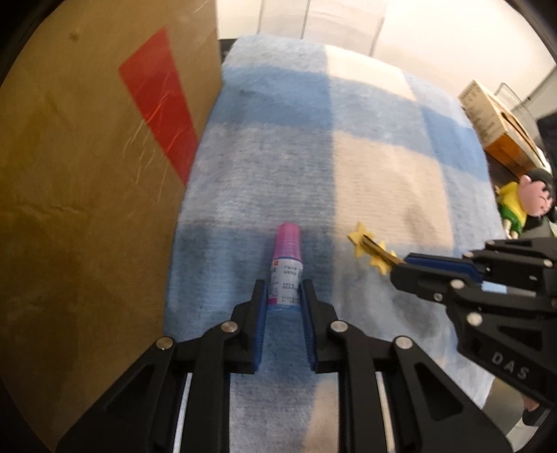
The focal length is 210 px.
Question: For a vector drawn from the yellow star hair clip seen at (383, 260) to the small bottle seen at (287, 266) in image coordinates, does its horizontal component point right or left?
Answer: Left.

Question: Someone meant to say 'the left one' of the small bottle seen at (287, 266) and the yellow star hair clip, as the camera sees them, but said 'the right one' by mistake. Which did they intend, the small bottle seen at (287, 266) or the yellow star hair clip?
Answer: The small bottle.

